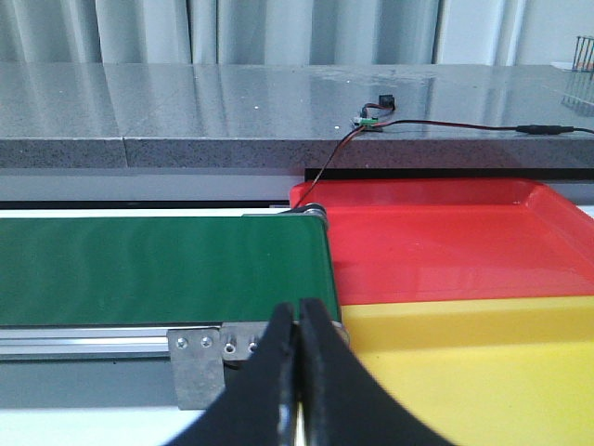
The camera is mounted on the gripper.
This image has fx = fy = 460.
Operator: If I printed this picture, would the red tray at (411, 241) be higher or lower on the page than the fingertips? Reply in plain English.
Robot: The red tray at (411, 241) is higher in the picture.
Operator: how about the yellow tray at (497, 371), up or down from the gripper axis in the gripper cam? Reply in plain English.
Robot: Pointing the TCP at the yellow tray at (497, 371) means moving it in the image down.
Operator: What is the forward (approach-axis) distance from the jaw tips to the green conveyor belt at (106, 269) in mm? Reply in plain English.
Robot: Counting only the direction the gripper points, the green conveyor belt at (106, 269) is ahead of the jaw tips by 207 mm.
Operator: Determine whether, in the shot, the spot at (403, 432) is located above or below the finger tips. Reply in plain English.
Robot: In the shot, the spot at (403, 432) is below the finger tips.
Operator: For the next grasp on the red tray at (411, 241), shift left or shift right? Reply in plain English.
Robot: For alignment with the red tray at (411, 241), the direction of travel is right.
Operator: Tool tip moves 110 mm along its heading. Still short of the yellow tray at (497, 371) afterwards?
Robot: yes
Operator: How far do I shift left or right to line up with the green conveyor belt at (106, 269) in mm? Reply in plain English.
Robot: Taken left-right from the claw, the green conveyor belt at (106, 269) is located 145 mm left.
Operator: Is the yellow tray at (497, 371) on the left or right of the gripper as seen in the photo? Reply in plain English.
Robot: To bring the tool in line with the yellow tray at (497, 371), nudge it right.
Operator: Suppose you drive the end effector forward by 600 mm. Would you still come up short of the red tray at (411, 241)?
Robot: no
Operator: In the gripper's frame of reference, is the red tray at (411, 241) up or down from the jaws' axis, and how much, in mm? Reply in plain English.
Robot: The TCP, moving up or down in the tool frame to center on the red tray at (411, 241), needs to go 142 mm down.
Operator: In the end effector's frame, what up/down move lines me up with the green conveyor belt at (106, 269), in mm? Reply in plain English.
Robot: The up/down move of the end effector in its own frame that lines it up with the green conveyor belt at (106, 269) is 90 mm down.
